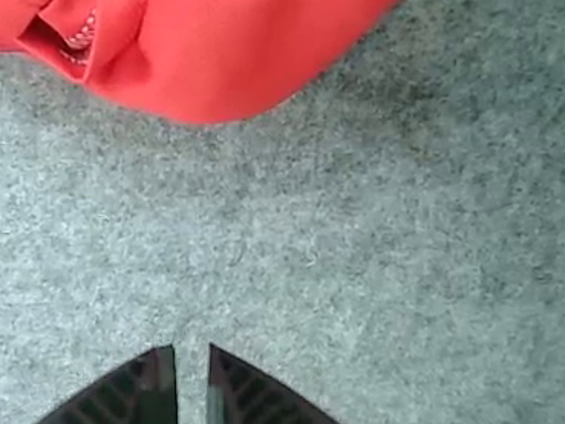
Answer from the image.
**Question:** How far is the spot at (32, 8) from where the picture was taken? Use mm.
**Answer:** 165 mm

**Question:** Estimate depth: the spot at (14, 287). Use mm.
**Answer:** 213 mm

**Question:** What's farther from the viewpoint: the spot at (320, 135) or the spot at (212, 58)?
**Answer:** the spot at (320, 135)

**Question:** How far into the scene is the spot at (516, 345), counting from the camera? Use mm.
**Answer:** 228 mm

